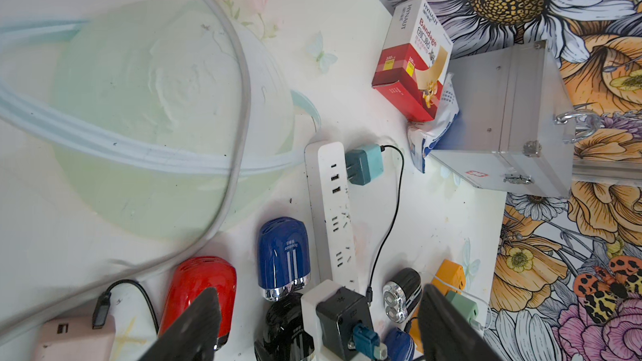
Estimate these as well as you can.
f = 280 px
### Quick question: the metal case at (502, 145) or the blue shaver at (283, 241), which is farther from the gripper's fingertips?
The metal case.

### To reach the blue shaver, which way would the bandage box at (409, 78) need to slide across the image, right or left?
Left.

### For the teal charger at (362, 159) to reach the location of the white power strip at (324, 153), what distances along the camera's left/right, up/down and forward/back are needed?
4.8 cm to the left, 0.7 cm up and 3.9 cm back.

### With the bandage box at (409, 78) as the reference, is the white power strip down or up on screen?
Down.

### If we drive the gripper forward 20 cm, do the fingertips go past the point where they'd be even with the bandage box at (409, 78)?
No.

